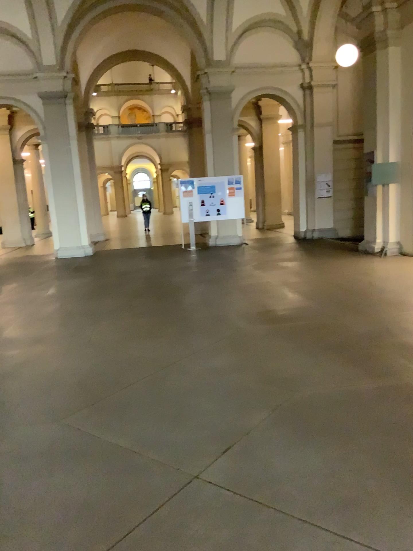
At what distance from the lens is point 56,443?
270 cm

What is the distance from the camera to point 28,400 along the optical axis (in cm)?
333

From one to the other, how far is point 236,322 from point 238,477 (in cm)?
265

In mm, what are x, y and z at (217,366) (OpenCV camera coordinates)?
(97, 799, 3785)

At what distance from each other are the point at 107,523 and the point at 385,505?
122cm

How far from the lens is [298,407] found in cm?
298

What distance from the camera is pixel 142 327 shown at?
4.87 metres

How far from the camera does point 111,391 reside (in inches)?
133

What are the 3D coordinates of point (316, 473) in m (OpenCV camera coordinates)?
(0.55, 1.01, 2.26)

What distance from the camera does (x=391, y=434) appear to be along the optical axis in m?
2.58

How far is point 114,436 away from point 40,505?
2.09 feet

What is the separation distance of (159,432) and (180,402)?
1.36 ft

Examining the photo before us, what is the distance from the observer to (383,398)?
9.92ft

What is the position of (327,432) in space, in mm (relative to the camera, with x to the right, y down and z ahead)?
(702, 943, 2641)

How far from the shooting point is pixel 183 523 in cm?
198

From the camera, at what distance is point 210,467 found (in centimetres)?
238
